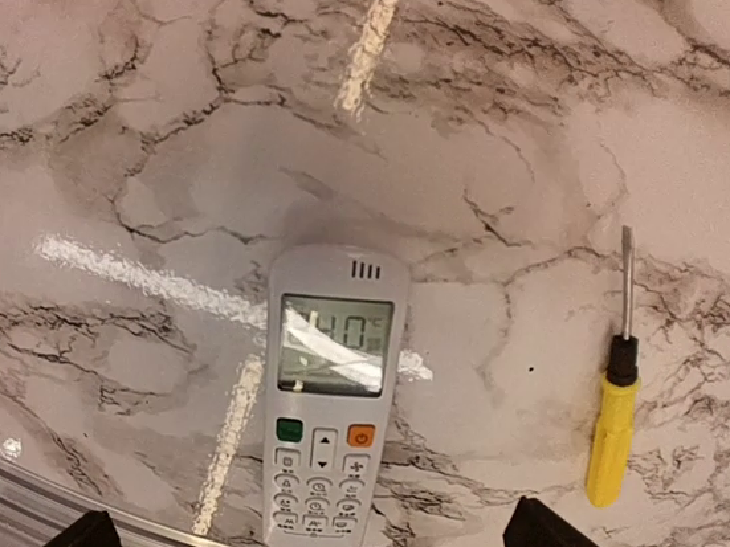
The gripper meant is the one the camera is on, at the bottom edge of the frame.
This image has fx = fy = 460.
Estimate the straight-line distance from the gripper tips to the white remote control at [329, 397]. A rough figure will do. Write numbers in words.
Sixty-seven millimetres.

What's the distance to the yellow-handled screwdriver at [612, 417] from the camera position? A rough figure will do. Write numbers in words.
One hundred sixty-six millimetres.

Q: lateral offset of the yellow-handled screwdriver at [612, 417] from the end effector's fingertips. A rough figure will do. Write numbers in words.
Right: one hundred thirty-four millimetres.

